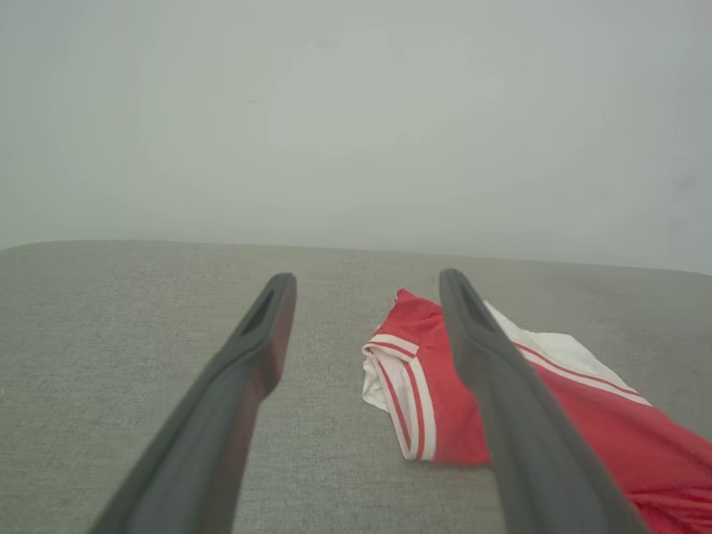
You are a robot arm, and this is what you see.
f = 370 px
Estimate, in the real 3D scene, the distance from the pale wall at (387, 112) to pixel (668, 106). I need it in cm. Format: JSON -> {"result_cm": 51.2}
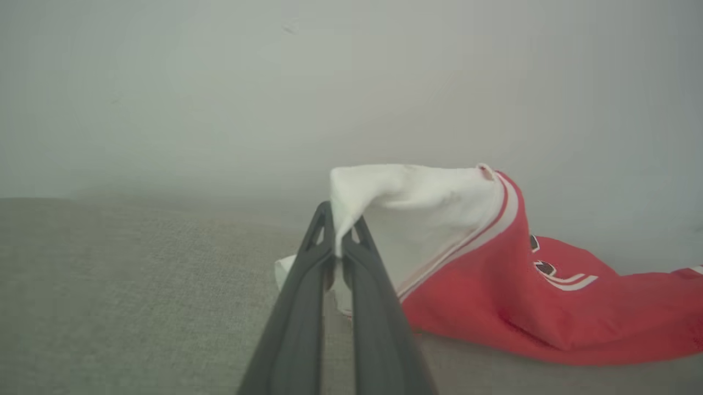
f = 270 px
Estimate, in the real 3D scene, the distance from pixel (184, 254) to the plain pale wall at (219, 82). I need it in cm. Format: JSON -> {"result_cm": 22.4}
